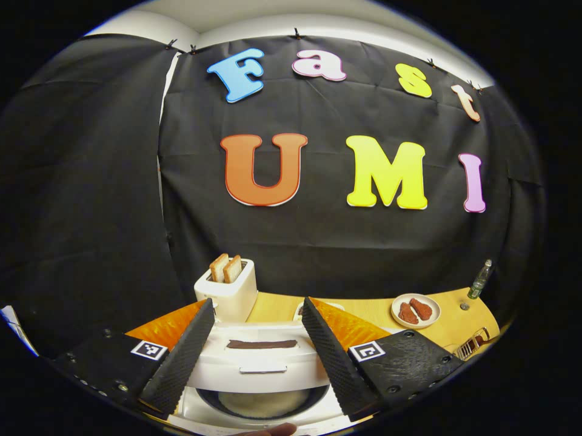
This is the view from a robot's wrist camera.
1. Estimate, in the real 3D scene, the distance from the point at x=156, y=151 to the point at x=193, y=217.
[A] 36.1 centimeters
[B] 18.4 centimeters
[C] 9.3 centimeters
A
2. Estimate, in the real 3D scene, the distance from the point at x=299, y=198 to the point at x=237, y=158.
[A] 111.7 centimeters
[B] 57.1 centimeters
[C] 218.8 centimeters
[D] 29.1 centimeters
D
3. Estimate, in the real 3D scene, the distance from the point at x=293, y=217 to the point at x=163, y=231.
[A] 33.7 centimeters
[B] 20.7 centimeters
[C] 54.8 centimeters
C
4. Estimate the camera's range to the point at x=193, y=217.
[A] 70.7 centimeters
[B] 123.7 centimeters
A
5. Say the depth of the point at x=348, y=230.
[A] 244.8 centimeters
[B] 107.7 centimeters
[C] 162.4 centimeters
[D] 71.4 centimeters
D
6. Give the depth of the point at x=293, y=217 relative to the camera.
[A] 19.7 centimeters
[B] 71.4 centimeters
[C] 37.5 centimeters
B
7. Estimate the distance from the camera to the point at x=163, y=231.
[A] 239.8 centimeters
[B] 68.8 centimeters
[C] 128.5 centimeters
B
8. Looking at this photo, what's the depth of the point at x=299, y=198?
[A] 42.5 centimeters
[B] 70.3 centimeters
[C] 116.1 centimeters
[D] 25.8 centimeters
B
